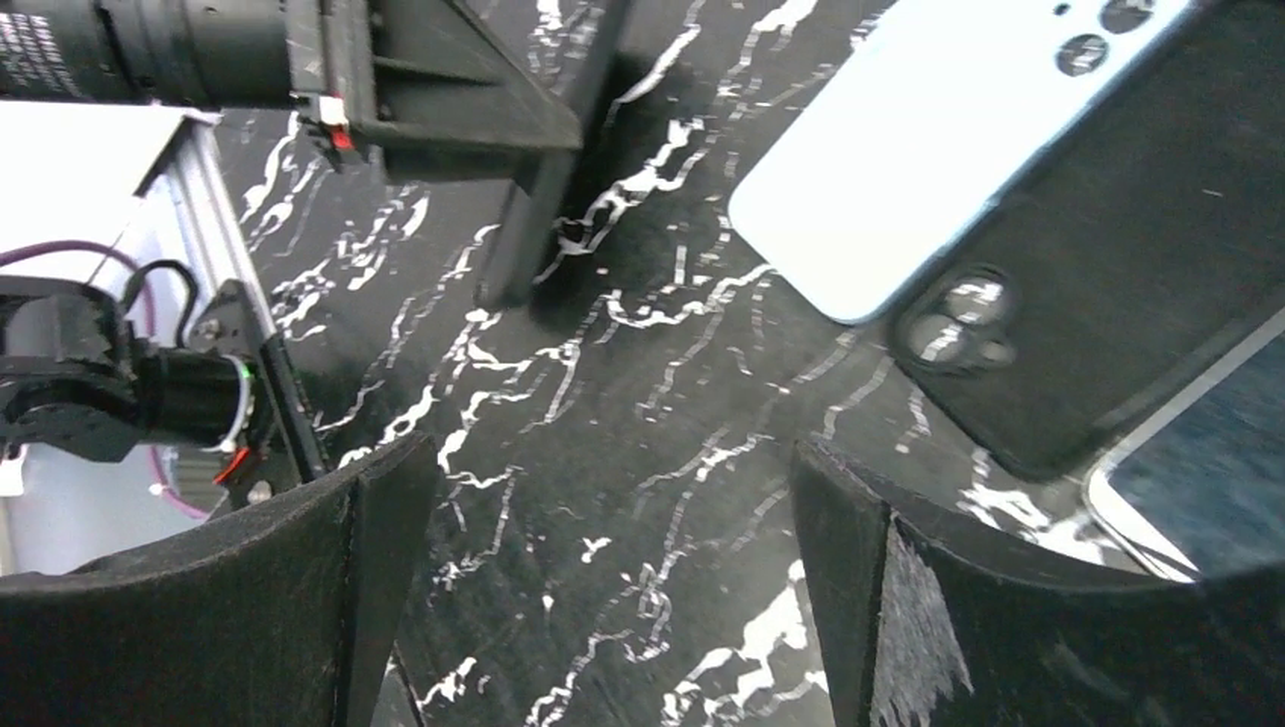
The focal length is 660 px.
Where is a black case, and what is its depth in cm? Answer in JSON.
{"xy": [1126, 241], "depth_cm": 19.8}
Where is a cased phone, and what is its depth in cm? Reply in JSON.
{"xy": [966, 82], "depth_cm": 23.2}
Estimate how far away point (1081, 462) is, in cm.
19.6
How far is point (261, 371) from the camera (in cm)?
43.3
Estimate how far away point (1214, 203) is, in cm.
18.9
